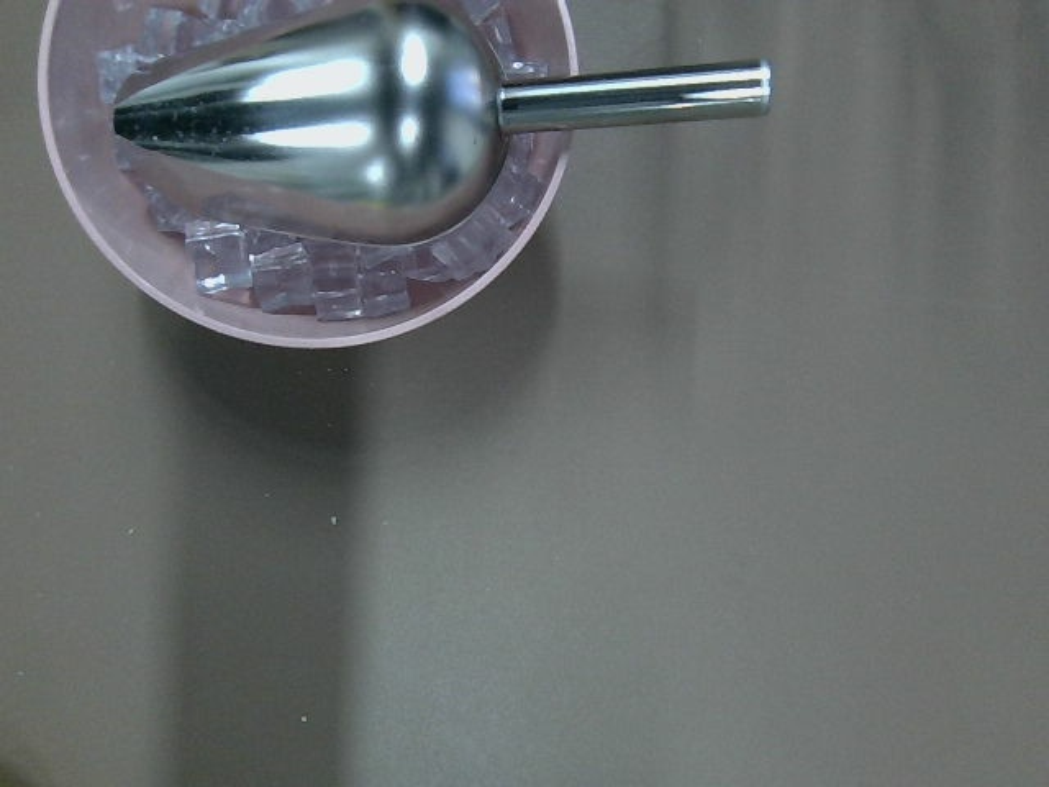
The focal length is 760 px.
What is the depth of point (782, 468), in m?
0.389
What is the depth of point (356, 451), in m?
0.377
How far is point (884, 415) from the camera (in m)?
0.391
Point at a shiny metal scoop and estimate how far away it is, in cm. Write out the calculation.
Location: (358, 127)
Opposite edges: (129, 142), (769, 96)
Size in the image = √((769 − 129)² + (142 − 96)²) = 642 px
Actual size ≈ 23.7 cm
Distance from the camera = focal length × actual size / size in the image = 760 × 23.7 / 642 = 28.1 cm
